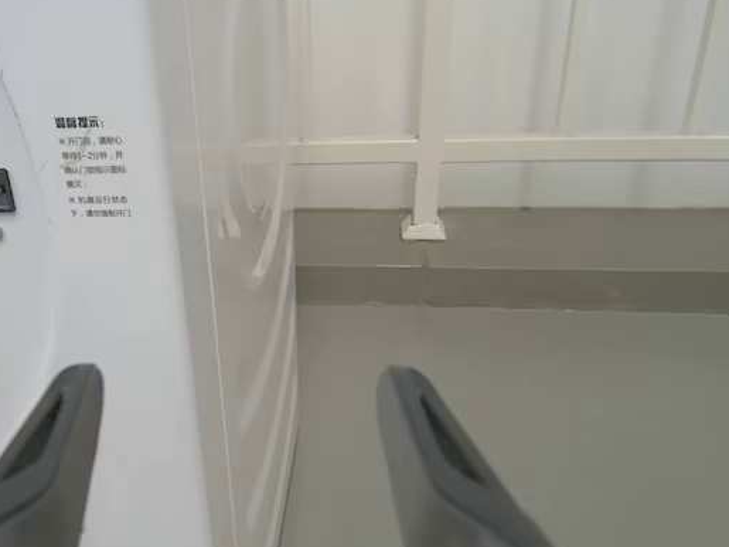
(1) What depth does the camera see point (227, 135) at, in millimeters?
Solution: 407 mm
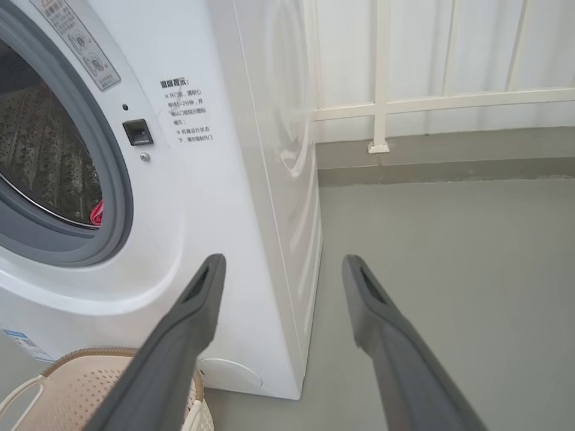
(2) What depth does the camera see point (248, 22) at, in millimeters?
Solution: 254 mm
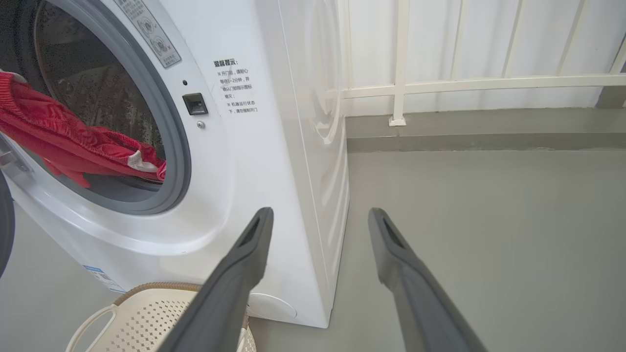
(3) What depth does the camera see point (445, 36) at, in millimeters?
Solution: 990 mm
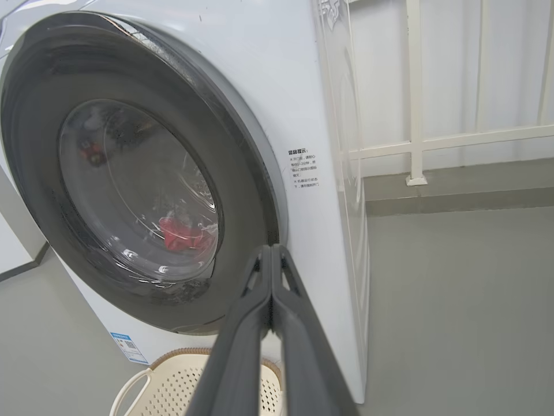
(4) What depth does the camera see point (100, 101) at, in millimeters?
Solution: 378 mm
